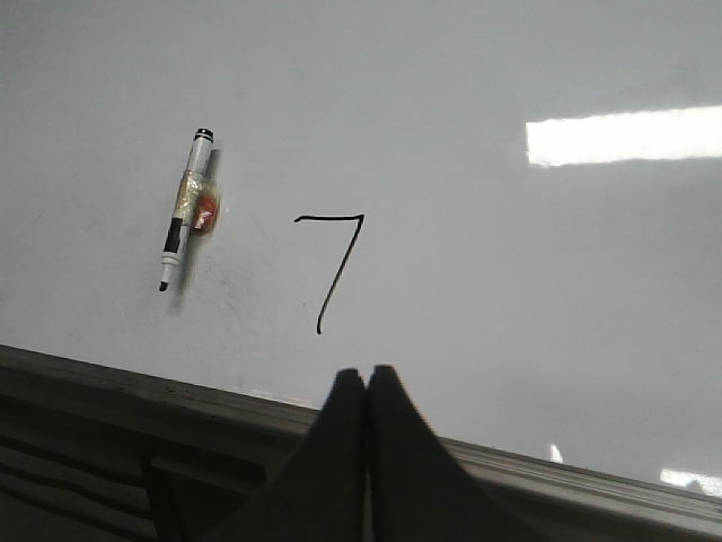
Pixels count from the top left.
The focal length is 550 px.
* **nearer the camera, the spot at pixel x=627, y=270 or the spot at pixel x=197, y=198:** The spot at pixel x=627, y=270.
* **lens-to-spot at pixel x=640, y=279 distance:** 31 cm.
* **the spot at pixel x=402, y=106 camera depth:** 41 cm.
